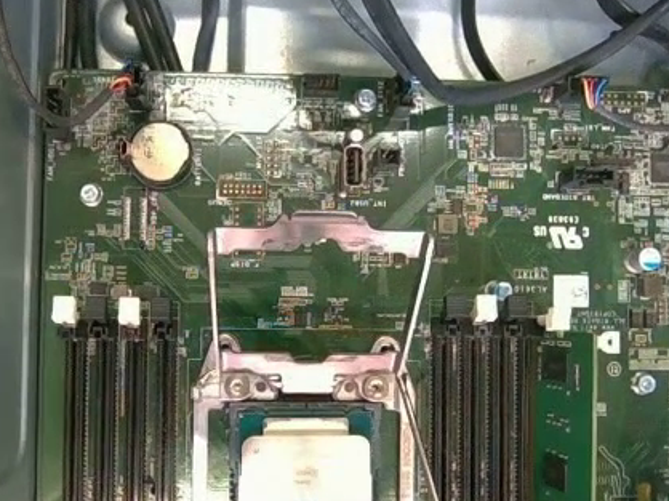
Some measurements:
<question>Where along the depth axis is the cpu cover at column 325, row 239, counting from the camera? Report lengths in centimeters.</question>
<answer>21.6 centimeters</answer>
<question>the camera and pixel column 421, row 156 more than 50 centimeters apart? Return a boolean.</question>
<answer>false</answer>
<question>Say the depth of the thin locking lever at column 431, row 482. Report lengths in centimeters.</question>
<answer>21.3 centimeters</answer>
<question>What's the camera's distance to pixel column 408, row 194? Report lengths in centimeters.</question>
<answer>22.8 centimeters</answer>
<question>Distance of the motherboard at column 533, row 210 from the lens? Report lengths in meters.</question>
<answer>0.233 meters</answer>
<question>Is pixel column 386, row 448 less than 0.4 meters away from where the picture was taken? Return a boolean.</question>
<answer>true</answer>
